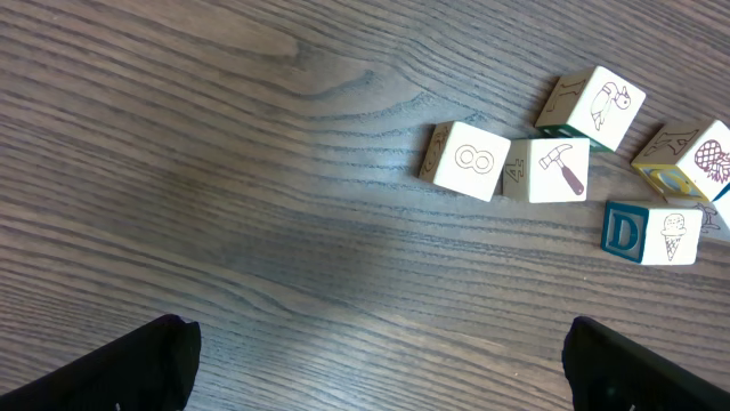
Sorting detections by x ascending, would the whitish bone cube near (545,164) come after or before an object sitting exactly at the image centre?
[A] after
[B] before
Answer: [A]
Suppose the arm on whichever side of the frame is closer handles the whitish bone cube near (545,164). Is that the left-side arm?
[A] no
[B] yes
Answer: [A]
